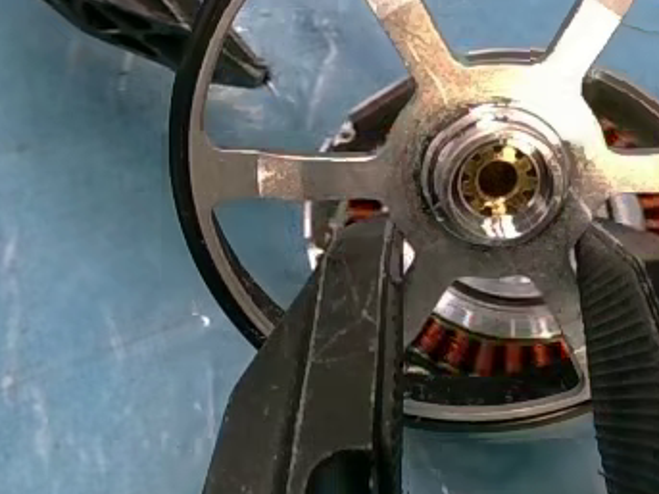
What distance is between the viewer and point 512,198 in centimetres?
9.7

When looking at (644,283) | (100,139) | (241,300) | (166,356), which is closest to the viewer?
(644,283)

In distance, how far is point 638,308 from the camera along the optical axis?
0.074 metres

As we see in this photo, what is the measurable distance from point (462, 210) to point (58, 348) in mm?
140

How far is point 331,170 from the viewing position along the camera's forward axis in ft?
0.347

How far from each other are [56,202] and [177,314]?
5.5 cm

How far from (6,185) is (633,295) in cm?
20.5

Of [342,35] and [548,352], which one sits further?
[342,35]

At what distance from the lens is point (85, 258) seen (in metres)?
0.217

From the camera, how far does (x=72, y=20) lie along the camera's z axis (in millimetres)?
162

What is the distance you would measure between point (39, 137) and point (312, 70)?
87mm

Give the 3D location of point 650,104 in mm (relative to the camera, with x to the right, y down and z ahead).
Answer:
(63, -28, 142)

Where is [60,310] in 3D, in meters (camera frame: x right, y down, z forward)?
(-0.070, 0.016, 0.210)

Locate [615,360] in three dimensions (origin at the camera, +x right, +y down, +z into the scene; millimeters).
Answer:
(30, 12, 79)

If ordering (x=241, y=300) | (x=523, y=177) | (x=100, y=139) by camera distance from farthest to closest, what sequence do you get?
1. (x=100, y=139)
2. (x=241, y=300)
3. (x=523, y=177)

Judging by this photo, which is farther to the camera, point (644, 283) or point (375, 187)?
point (375, 187)

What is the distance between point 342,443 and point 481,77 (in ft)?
0.174

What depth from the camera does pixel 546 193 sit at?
0.318 ft

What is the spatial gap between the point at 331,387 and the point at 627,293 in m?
0.033

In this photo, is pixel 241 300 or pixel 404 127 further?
pixel 241 300

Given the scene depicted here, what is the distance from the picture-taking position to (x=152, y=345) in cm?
20.2

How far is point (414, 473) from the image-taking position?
7.00 inches

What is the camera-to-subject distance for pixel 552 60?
0.095 meters
